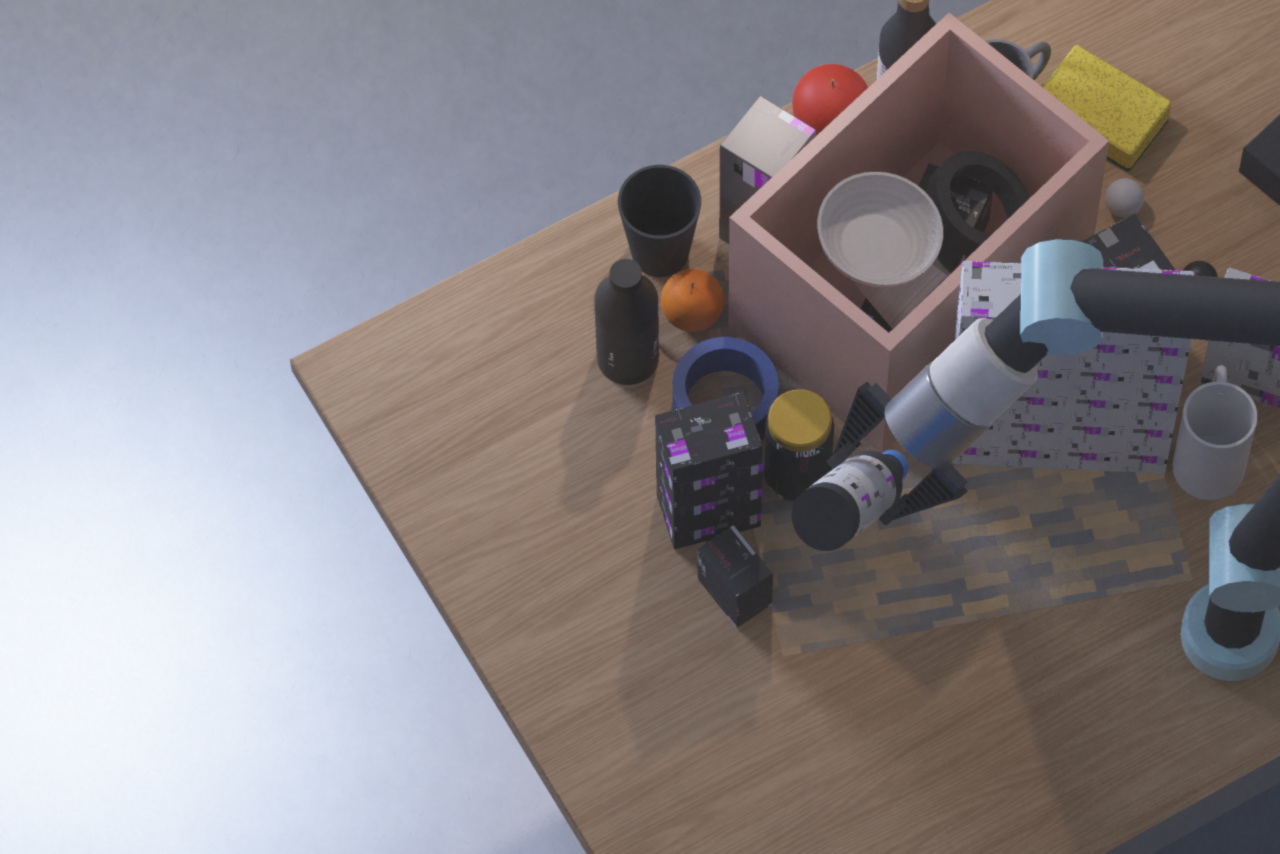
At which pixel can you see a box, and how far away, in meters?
(735, 576), 4.577 meters

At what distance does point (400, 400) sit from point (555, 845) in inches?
37.71

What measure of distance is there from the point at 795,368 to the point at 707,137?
1.258m

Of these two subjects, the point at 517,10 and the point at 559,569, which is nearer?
the point at 559,569

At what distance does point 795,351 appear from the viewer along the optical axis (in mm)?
4685

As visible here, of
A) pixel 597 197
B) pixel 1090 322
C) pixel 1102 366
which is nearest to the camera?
pixel 1090 322

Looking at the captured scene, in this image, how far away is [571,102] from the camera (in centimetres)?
596.1

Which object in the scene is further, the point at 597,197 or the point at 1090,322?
the point at 597,197

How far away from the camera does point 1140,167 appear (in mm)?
4839

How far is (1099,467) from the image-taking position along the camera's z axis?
469.1 centimetres

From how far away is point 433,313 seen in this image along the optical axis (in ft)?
15.678

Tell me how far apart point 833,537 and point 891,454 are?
0.536 ft

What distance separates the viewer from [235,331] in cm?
583.3

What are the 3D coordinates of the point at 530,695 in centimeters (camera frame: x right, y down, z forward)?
(-10.1, 24.9, 460.5)

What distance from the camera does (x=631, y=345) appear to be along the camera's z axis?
466.8 cm

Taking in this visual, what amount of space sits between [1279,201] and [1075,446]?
355 mm

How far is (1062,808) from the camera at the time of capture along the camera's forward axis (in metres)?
4.551

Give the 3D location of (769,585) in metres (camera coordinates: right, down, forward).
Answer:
(0.120, 0.147, 4.596)
